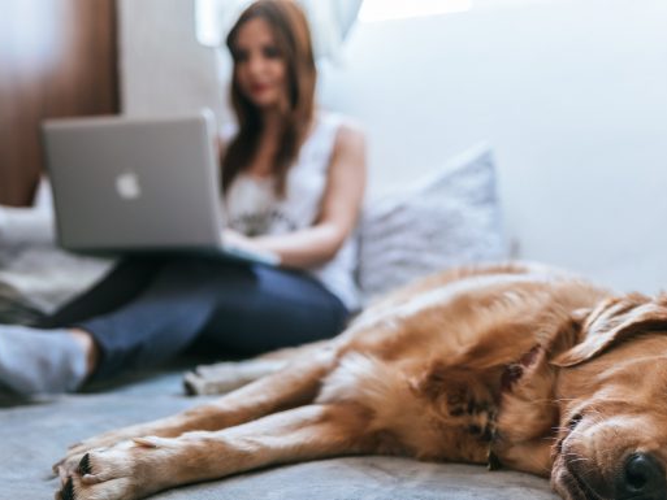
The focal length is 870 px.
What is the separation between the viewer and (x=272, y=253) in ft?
7.95

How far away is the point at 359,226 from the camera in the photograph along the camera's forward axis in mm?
2946

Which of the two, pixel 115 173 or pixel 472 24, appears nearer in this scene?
pixel 115 173

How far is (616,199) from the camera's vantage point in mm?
2718

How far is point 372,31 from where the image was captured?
10.8ft

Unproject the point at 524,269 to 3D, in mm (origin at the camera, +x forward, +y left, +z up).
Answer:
(2005, -440, -45)

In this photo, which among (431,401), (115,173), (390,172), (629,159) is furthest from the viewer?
(390,172)

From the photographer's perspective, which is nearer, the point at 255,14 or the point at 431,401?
the point at 431,401

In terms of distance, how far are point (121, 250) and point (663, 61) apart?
1712mm

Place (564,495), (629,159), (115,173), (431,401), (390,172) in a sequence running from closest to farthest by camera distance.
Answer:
(564,495)
(431,401)
(115,173)
(629,159)
(390,172)

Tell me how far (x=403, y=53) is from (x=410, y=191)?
0.59m

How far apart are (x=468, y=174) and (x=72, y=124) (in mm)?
1258

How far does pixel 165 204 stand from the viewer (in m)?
2.19

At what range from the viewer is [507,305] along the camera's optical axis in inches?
60.4

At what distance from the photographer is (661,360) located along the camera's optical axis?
1.26 metres

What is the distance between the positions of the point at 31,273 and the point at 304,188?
3.31ft

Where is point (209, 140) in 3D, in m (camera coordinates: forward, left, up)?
(2.16, 0.31, 0.27)

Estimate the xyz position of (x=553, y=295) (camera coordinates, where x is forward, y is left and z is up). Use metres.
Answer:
(1.55, -0.39, -0.08)

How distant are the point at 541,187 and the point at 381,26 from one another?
2.94ft

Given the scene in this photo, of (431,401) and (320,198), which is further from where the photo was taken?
(320,198)

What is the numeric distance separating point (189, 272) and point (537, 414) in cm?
121

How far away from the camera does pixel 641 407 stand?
1.20 meters

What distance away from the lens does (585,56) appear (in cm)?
283
